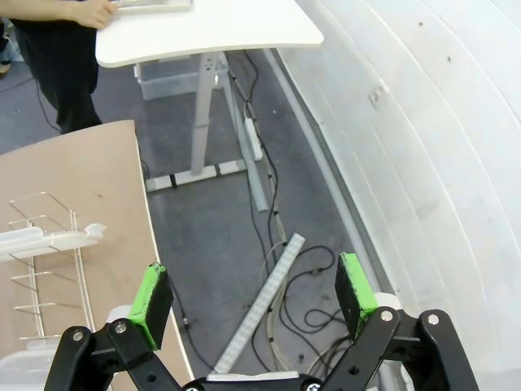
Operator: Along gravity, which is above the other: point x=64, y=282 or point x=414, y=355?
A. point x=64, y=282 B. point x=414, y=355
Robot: B.
